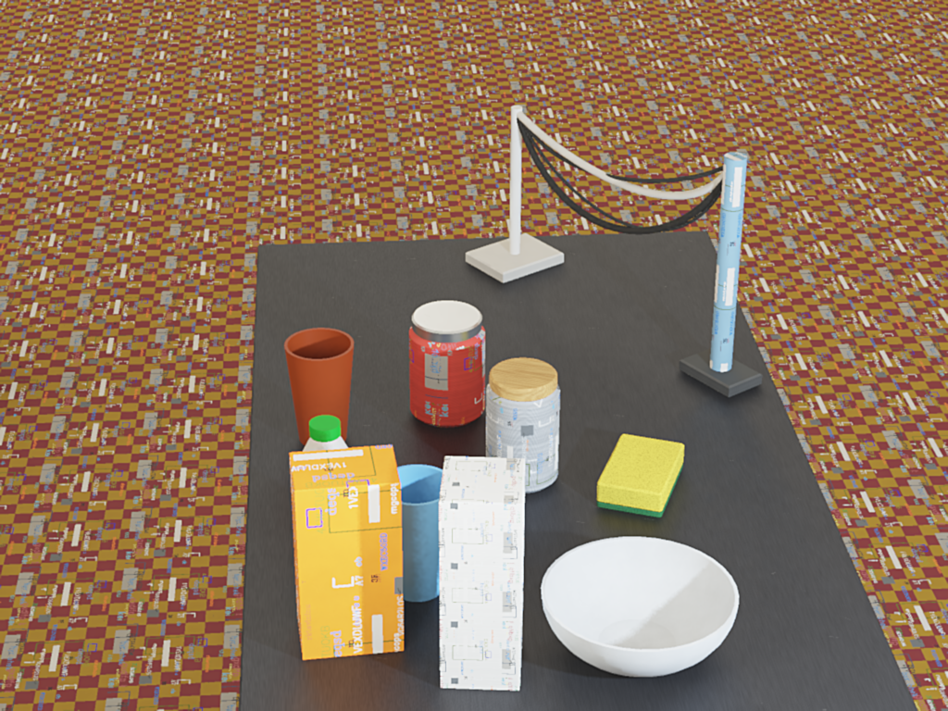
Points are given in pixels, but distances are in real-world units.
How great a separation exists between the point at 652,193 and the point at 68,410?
5.278ft

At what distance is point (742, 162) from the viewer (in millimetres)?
2080

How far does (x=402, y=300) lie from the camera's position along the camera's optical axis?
2.388 meters

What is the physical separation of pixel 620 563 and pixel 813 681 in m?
0.213

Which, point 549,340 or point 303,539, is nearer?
point 303,539

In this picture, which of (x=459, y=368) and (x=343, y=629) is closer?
(x=343, y=629)

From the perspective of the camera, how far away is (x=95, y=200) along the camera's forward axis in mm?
4308

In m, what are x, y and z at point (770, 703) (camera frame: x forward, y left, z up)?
(1.704, -0.260, -0.304)

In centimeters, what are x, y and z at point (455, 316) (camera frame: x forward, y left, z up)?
(209.3, 1.9, 4.2)

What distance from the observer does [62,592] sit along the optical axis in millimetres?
3005

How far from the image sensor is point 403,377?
2.218m

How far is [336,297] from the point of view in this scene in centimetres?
239.4

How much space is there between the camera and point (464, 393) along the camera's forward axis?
6.881 feet

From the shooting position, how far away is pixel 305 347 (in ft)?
6.819

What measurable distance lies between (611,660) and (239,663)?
1266mm

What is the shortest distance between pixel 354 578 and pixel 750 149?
9.933 ft

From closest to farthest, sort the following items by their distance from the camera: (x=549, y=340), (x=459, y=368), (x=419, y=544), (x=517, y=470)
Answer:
(x=517, y=470) < (x=419, y=544) < (x=459, y=368) < (x=549, y=340)
